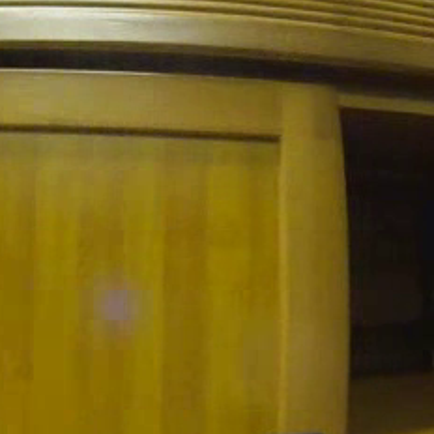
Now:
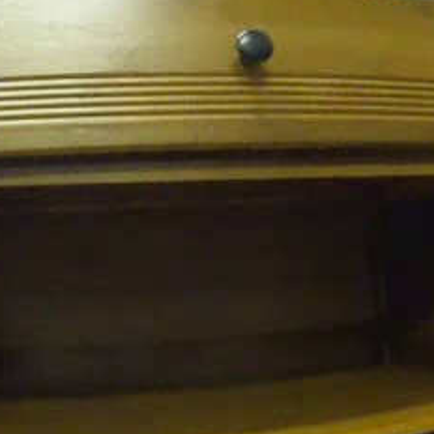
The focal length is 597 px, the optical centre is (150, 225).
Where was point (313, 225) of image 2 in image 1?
[363, 207]
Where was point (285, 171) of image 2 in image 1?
[371, 100]
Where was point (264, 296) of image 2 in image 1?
hidden
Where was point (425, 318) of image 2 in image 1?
out of view
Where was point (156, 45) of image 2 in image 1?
out of view
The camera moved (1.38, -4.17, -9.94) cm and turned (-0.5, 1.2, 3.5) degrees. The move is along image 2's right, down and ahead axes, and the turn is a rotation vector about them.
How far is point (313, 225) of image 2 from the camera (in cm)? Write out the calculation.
Same point in image 1: (363, 207)
Lens distortion: too large to triangulate
Estimated depth: about 73.0 cm
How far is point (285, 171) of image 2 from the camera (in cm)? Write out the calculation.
Same point in image 1: (371, 100)
Lens distortion: too large to triangulate
Estimated depth: about 39.1 cm
